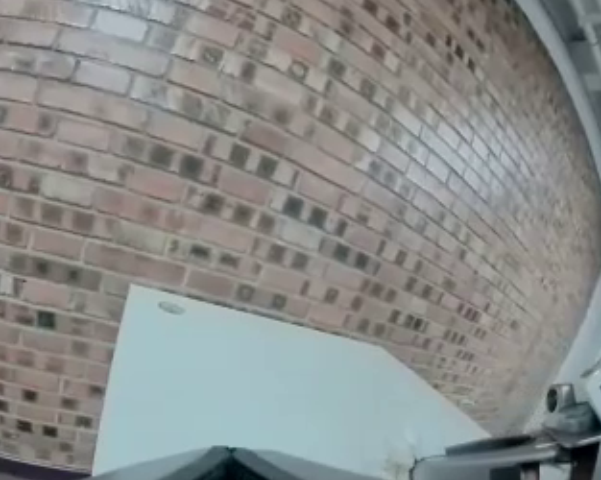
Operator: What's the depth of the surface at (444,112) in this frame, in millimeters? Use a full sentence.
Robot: Looking through the camera, the surface at (444,112) is about 915 millimeters away.
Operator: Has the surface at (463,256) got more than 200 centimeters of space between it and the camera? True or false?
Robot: False
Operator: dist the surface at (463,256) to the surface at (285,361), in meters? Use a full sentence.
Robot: The direct distance between the surface at (463,256) and the surface at (285,361) works out to 0.876 meters.
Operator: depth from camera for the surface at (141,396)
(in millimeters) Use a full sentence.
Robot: The estimated depth of the surface at (141,396) from the camera is 245 millimeters.
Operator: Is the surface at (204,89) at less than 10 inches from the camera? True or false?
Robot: False
